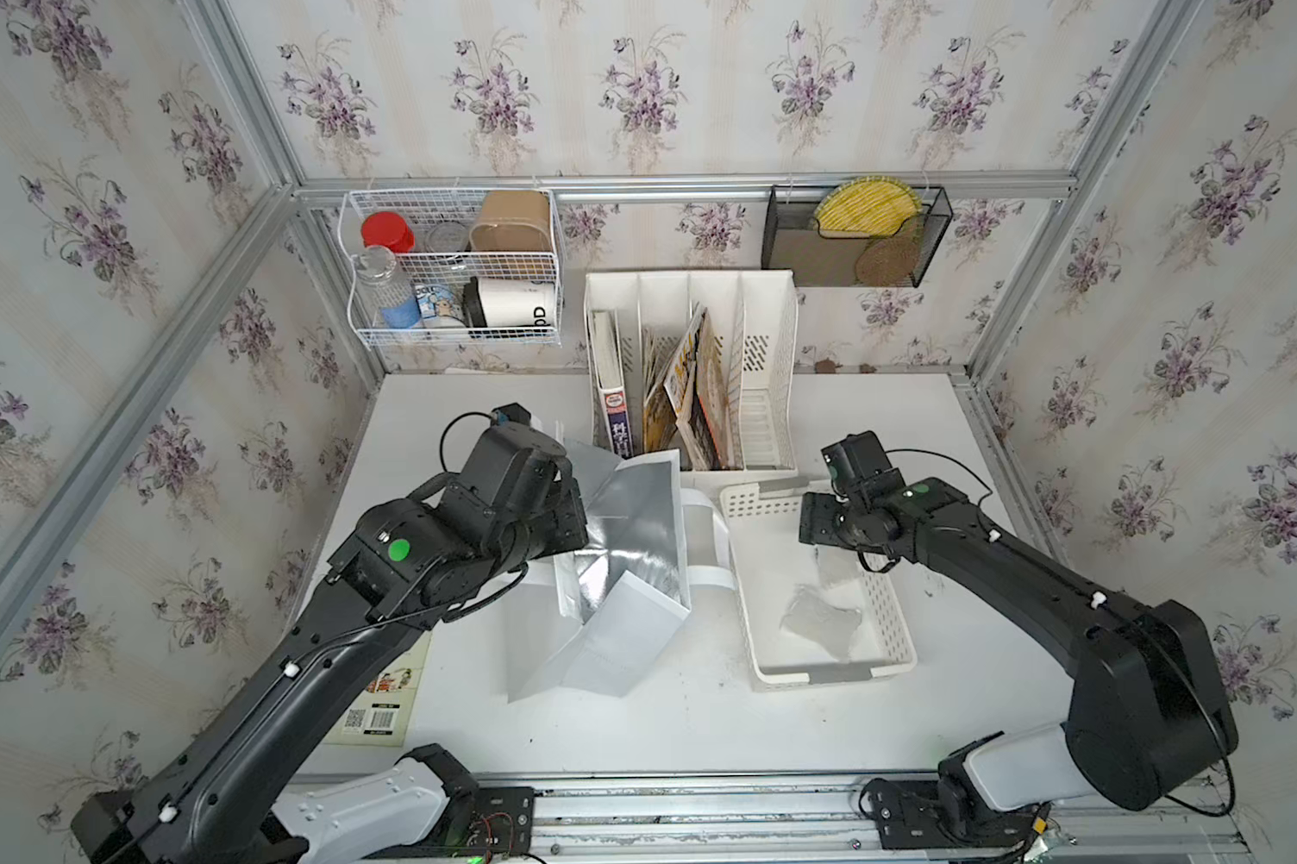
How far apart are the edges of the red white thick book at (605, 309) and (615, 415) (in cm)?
19.1
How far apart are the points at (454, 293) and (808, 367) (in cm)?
69.2
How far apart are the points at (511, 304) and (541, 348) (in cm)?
28.3
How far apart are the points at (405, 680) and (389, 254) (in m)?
0.584
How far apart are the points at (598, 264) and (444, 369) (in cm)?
39.2
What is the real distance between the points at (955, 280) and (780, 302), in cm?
34.6
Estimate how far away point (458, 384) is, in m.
1.227
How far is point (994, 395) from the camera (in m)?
1.240
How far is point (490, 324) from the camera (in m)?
0.944
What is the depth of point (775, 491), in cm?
97.0
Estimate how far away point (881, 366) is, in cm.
127.0
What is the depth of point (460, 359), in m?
1.242
